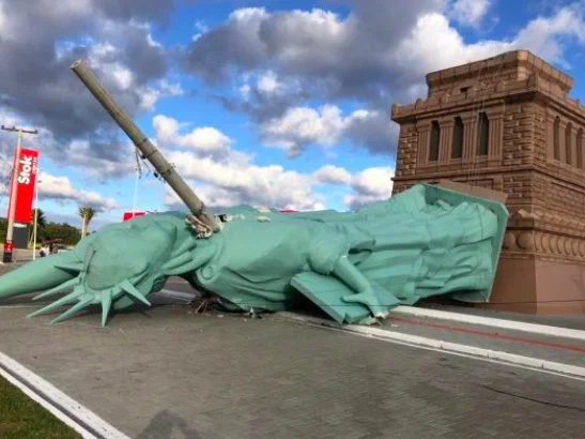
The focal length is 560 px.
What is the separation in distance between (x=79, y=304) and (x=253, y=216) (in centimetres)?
372

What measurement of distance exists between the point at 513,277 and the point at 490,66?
703cm

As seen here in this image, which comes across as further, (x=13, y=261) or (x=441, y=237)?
(x=13, y=261)

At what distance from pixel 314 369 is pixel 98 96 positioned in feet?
17.8

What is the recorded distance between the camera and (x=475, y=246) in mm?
13926

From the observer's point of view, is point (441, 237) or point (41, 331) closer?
point (41, 331)

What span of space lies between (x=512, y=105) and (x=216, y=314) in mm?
10971

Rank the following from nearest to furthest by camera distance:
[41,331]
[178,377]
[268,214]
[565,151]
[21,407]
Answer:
1. [21,407]
2. [178,377]
3. [41,331]
4. [268,214]
5. [565,151]

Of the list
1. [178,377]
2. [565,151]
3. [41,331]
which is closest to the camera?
[178,377]

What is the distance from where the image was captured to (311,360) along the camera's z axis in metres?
7.52

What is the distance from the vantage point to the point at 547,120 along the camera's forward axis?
16.6m

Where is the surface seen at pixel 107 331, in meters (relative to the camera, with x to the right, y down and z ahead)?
(-2.96, 1.79, 9.01)

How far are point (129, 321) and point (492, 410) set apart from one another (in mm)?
6731

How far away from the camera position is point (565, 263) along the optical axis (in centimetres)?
1589

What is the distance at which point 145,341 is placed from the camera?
8.47 meters

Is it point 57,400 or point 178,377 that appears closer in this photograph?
point 57,400

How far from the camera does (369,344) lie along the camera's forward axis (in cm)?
882

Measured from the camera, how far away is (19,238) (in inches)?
1729

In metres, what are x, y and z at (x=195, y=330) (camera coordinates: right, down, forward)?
(-1.66, 1.89, 9.62)

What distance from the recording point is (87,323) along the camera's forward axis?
31.4 feet

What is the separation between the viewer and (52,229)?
67903mm

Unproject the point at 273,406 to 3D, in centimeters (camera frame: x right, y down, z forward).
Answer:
(-19, 181, 544)

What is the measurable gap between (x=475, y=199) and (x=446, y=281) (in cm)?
245
